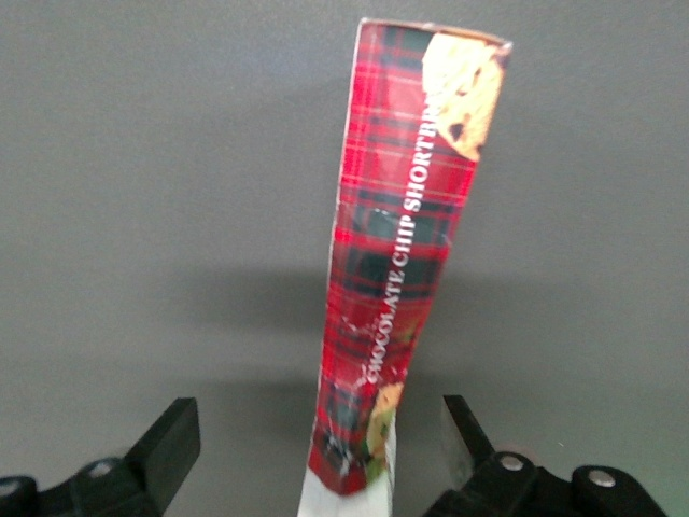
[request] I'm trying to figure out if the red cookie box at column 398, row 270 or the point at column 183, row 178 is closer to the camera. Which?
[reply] Should be the red cookie box at column 398, row 270.
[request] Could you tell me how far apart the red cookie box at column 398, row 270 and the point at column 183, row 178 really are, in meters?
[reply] ~0.131 m
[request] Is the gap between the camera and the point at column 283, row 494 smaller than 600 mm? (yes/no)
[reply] yes
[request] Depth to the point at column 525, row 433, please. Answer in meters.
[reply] Its depth is about 0.243 m.
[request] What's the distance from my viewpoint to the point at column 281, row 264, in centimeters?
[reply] Around 21.7 cm.
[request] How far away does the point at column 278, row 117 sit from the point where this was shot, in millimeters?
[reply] 197 mm from the camera.
